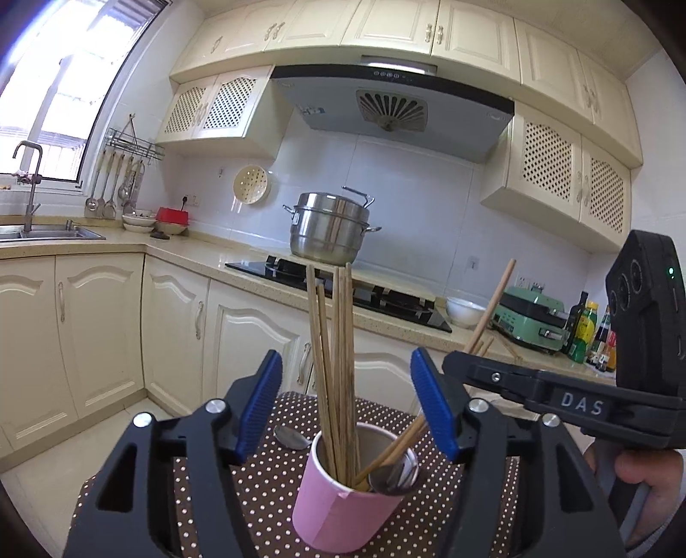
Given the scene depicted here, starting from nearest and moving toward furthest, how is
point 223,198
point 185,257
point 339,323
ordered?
point 339,323
point 185,257
point 223,198

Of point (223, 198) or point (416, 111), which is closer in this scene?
point (416, 111)

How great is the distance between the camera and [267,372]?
0.331ft

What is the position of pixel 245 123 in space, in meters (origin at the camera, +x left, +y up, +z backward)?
(0.463, 0.755, -0.986)

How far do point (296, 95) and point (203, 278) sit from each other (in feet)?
2.730

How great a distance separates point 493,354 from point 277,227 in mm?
1167

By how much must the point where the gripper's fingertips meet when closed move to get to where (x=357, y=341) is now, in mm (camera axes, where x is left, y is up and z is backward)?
(-32, -110, -565)

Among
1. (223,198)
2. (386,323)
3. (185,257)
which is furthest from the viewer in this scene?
(223,198)

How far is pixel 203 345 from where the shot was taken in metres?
0.821

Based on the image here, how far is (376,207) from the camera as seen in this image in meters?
1.216

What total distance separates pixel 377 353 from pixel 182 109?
1.653 m

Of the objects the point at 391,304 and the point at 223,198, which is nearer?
the point at 391,304

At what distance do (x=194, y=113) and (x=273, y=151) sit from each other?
554 millimetres

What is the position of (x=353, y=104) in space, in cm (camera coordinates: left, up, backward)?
(-3.3, 76.4, -91.3)

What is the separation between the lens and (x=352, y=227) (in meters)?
0.929

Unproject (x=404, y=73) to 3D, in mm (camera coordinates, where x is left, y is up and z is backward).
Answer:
(-197, 705, -646)

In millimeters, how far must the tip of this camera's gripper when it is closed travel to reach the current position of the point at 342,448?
94

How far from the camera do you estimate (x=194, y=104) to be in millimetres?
1049

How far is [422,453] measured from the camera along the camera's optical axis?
30.8 centimetres

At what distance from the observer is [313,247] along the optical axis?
920 millimetres

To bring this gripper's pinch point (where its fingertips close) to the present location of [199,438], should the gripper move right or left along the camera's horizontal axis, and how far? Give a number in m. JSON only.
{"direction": "left", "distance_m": 0.043}

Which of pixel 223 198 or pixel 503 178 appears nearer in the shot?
pixel 503 178

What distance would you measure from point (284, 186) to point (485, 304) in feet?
3.923

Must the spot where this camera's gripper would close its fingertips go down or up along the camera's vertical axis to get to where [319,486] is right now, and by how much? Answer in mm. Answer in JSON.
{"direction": "down", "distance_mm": 96}

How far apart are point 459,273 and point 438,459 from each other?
100.0cm

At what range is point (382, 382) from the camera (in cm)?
69.1

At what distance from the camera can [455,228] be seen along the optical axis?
114.0cm
